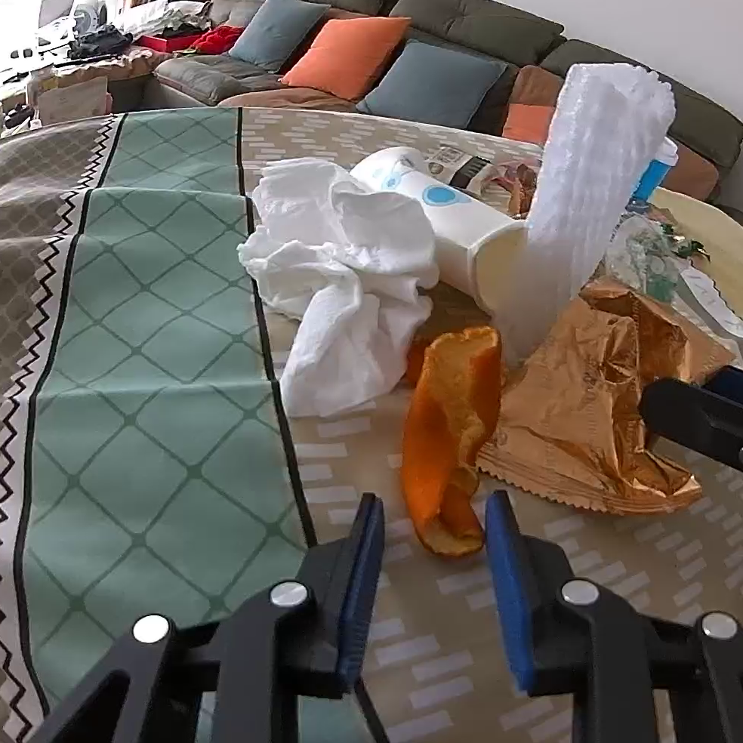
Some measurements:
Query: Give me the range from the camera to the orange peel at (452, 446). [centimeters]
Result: about 12.9 cm
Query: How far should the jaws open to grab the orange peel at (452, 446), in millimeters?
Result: about 23 mm
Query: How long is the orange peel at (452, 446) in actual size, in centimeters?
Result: about 6.3 cm
